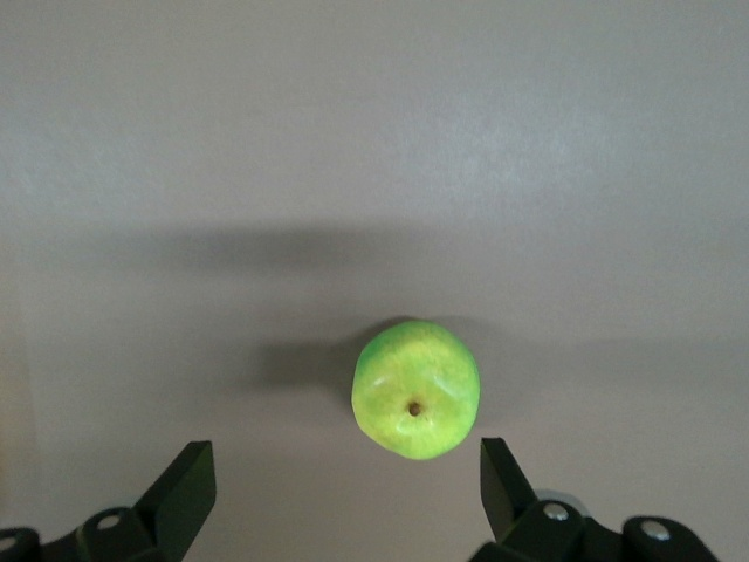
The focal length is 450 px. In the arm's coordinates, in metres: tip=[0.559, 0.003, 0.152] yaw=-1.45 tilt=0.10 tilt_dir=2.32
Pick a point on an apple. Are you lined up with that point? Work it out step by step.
Apple: at (417, 390)
Where the gripper would land: (371, 353)
Gap right in the image ≈ 0.026 m
Gap up in the image ≈ -0.015 m
Image right, in the arm's axes = (cos(yaw), sin(yaw)) = (cos(-1.45), sin(-1.45)) = (0.121, -0.993)
Image up, in the arm's axes = (-sin(yaw), cos(yaw)) = (0.993, 0.121)
Move = gap right × image right + gap up × image up = 0.026 × (0.121, -0.993) + (-0.015) × (0.993, 0.121) = (-0.012, -0.028) m
Target = tip + move = (0.559, 0.003) + (-0.012, -0.028) = (0.547, -0.025) m
Distance to move = √((-0.012)² + (-0.028)²) = 0.030 m
Lined up (within 0.02 m)? 0.030 ≥ 0.02, so no
